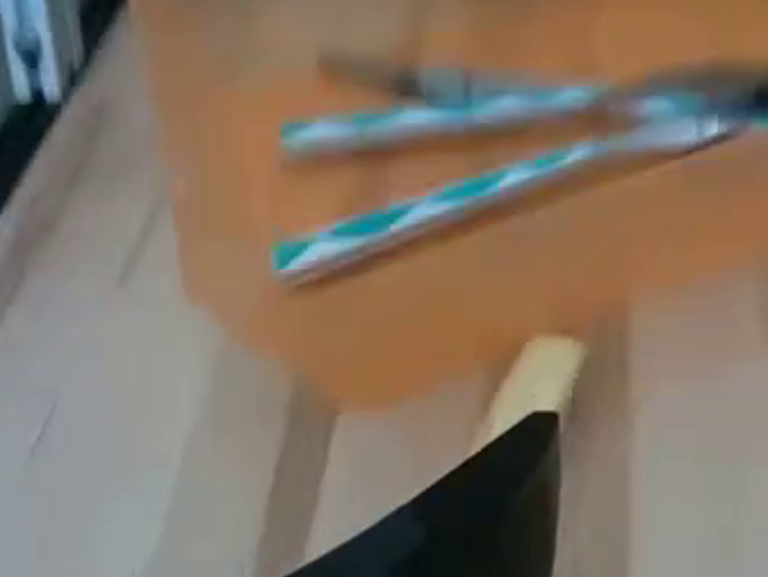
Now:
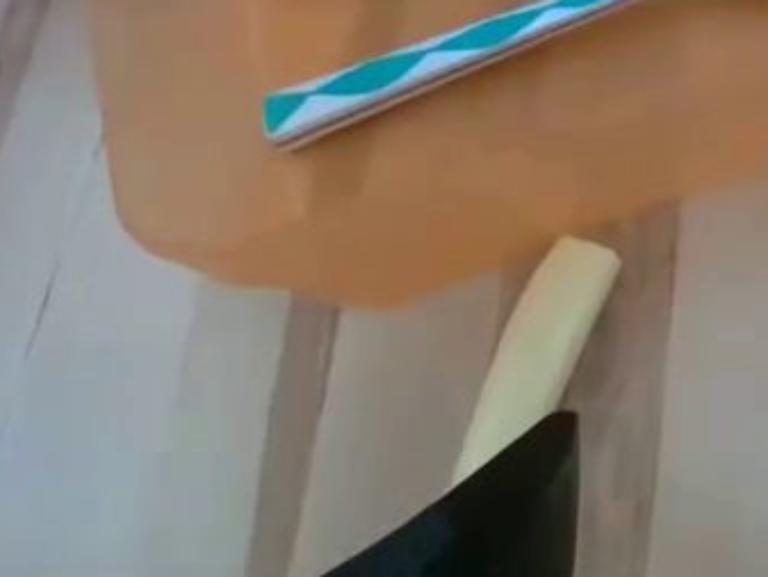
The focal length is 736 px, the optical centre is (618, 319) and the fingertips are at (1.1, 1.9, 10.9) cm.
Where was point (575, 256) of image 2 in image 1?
[548, 346]
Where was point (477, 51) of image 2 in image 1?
[454, 204]
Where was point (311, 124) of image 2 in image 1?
[315, 261]
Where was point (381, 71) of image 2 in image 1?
[375, 220]
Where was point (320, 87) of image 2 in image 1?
[321, 235]
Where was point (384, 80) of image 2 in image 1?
[379, 226]
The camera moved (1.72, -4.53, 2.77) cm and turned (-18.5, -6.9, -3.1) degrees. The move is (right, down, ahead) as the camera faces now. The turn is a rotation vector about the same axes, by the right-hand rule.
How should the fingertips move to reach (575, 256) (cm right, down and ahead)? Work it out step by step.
In image 1: (548, 346)
Lens distortion: small
Without the rotation = (548, 346) rotated by (18.5, 6.9, 3.1) degrees = (642, 101)
Shift in y = 101 − 256 = -155 px
Pixels from centre = 101 − 319 = -218 px
Depth = (focal length × move down − pixels from centre × move ahead) / shift = (736 × (-4.53) − (-218) × 2.77) / (-155) = (-3334.08 − (-603.86)) / (-155) = -2730.22 / (-155) = 17.6 cm
Right of the camera = (x − centre x) × depth / focal length = (575 − 618) × 17.6 / 736 = -1.0 cm
Down from the camera = (y − centre y) × depth / focal length = (256 − 319) × 17.6 / 736 = -1.5 cm
Offset = (right, down, depth) − fingertips = (-1.0, -1.5, 17.6) − (1.1, 1.9, 10.9) = (-2.1, -3.4, 6.7) cm
Between the fingers? no
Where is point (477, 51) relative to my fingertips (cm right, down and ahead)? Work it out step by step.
In image 1: (454, 204)
Lens distortion: small
Without the rotation = (454, 204) rotated by (18.5, 6.9, 3.1) degrees = (546, -65)
Shift in y = -65 − 51 = -116 px
Pixels from centre = -65 − 319 = -384 px
Depth = (focal length × move down − pixels from centre × move ahead) / shift = (736 × (-4.53) − (-384) × 2.77) / (-116) = (-3334.08 − (-1063.68)) / (-116) = -2270.4 / (-116) = 19.6 cm
Right of the camera = (x − centre x) × depth / focal length = (477 − 618) × 19.6 / 736 = -3.8 cm
Down from the camera = (y − centre y) × depth / focal length = (51 − 319) × 19.6 / 736 = -7.1 cm
Offset = (right, down, depth) − fingertips = (-3.8, -7.1, 19.6) − (1.1, 1.9, 10.9) = (-4.9, -9.0, 8.7) cm
Between the fingers? no
